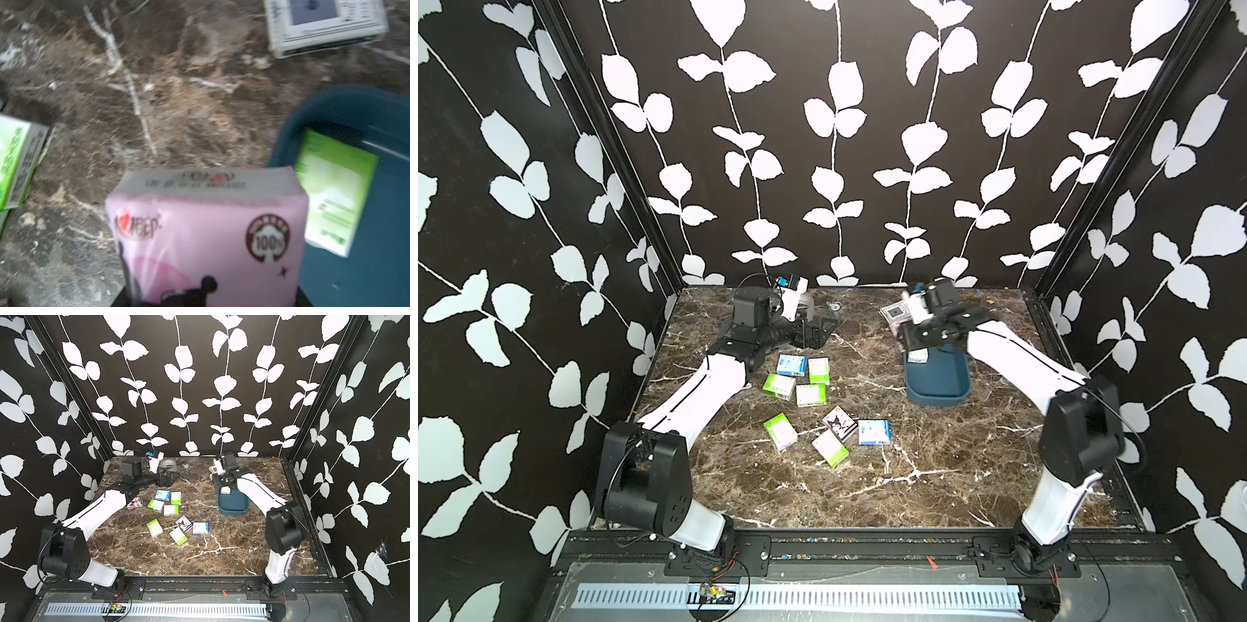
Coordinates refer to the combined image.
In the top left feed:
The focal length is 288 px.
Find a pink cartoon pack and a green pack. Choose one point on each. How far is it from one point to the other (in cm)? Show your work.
Pink cartoon pack: at (207, 263), depth ≈ 7.1 cm
Green pack: at (334, 191), depth ≈ 20.4 cm
Difference across the image ≈ 9.1 cm
Depth difference = 20.4 - 7.1 = 13.3 cm
Straight-line distance = √(difference across the image² + depth difference²) = √(9.1² + 13.3²) = 16.1 cm
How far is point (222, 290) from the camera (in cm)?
7.1
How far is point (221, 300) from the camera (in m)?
0.072
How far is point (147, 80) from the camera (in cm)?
28.0
